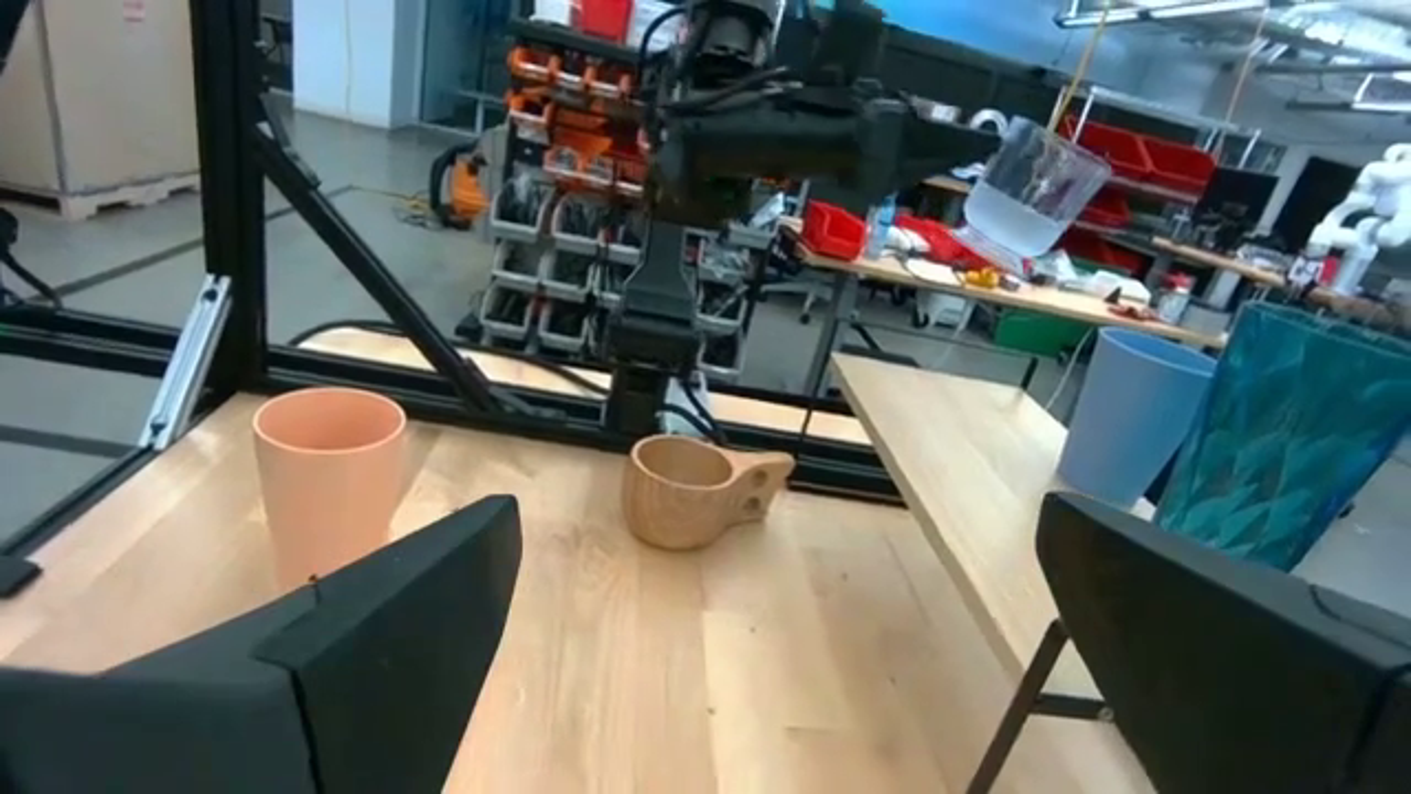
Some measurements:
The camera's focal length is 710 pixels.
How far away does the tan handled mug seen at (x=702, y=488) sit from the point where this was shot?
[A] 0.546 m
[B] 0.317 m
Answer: A
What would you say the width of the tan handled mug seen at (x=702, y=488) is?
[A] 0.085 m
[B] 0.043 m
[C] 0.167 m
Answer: A
